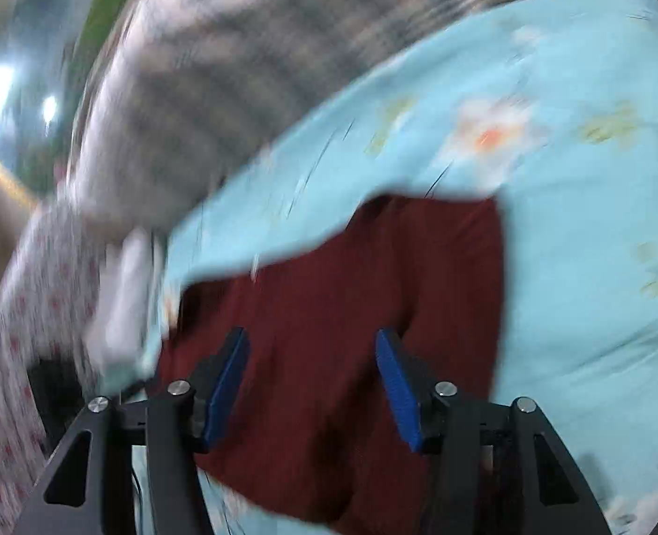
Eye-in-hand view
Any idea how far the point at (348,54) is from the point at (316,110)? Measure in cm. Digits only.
9.4
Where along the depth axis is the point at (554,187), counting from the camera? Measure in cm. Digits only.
14.4
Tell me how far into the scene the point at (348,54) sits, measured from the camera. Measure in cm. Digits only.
29.5
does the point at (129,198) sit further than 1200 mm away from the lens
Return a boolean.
False
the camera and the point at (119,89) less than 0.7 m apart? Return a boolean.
True
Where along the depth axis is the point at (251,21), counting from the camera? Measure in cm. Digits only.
25.8
